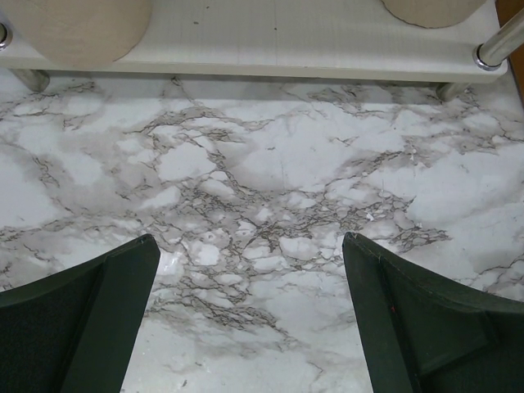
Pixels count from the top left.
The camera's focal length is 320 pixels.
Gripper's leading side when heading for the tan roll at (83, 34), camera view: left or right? left
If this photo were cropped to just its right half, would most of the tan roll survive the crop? no
